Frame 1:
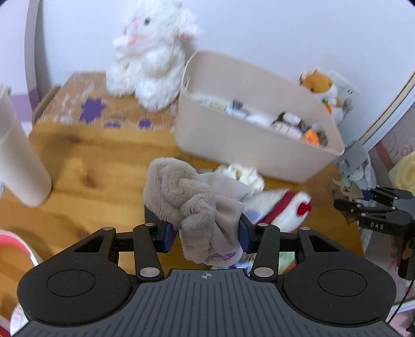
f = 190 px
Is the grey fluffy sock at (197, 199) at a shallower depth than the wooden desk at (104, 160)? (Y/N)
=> Y
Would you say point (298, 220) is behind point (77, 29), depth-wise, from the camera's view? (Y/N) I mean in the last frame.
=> N
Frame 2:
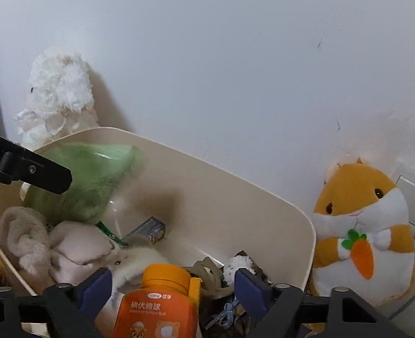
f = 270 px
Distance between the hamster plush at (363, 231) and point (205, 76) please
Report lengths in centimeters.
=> 24.5
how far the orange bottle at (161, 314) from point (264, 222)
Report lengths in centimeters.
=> 14.4
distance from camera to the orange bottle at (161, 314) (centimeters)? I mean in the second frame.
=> 14.5
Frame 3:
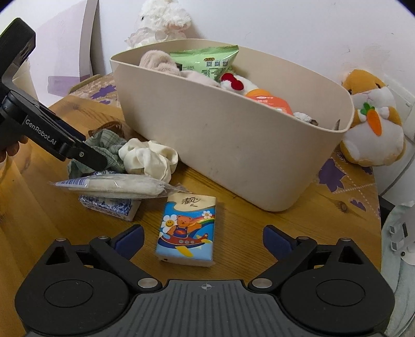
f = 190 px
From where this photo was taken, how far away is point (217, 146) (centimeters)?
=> 16.3
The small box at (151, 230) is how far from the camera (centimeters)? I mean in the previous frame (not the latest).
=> 30.8
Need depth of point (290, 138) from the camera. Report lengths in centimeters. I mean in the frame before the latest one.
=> 31.3
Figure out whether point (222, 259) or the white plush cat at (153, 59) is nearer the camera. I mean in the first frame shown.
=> point (222, 259)
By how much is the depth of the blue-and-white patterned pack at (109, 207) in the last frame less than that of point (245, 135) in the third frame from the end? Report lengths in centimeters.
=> 8.8
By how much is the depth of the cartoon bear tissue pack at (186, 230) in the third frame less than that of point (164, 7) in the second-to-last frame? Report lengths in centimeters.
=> 13.8
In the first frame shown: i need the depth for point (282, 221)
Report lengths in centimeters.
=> 23.9
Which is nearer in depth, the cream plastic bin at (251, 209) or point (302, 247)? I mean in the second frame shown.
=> point (302, 247)
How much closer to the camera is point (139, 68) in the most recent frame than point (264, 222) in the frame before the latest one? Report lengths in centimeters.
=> 10.4
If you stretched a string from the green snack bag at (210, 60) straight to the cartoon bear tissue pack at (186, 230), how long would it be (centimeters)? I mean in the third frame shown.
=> 24.1
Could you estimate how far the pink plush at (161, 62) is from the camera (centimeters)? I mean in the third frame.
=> 16.1
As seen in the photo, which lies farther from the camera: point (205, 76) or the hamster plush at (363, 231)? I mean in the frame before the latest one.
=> point (205, 76)
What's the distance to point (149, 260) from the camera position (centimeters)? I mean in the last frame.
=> 15.8
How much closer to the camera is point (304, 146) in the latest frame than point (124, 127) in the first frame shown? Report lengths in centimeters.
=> 20.5
